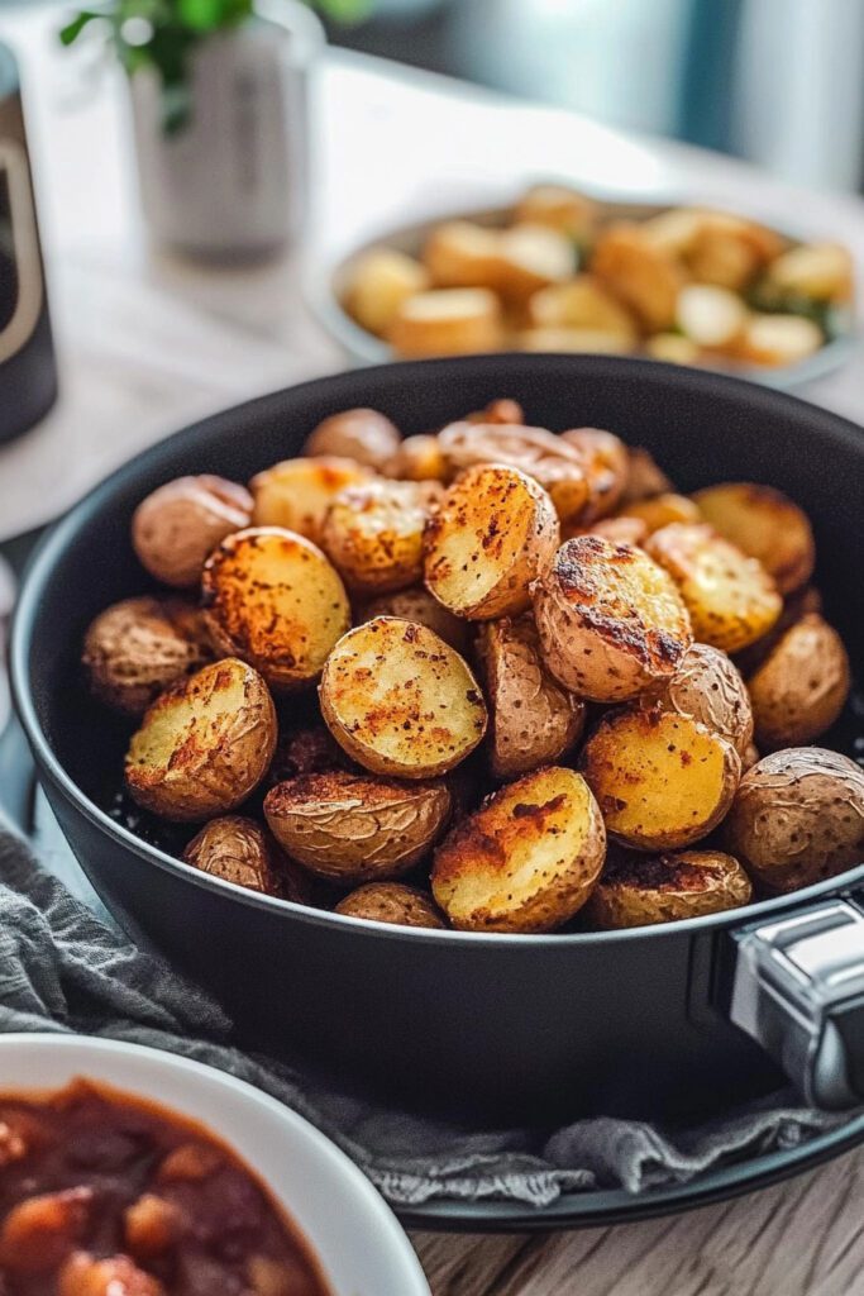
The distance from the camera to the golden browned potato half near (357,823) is 60.5 cm.
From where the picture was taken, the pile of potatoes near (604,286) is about 96.4 cm away.
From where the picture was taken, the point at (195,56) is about 95.1 cm away.
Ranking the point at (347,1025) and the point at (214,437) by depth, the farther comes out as the point at (214,437).
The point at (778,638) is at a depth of 68.0 cm.
